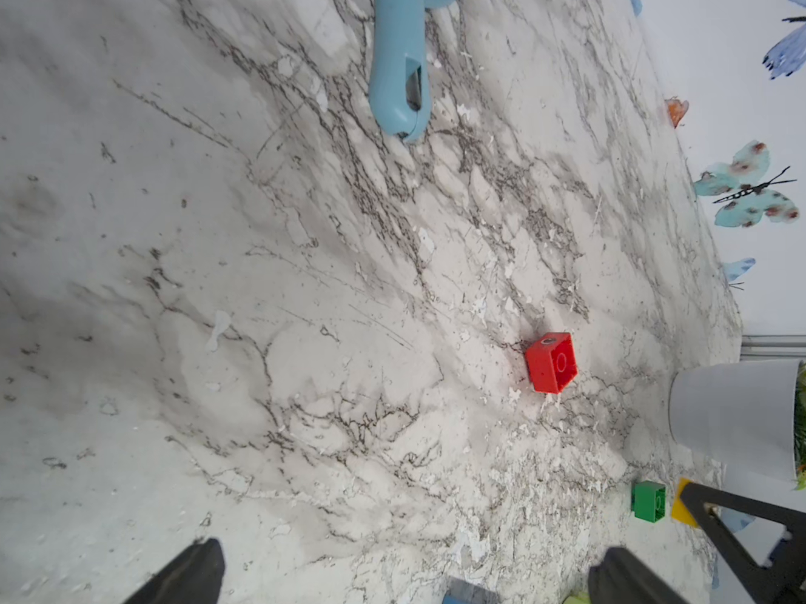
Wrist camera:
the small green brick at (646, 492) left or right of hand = Right.
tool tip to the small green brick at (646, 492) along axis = 24 centimeters.
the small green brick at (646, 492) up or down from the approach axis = Down.
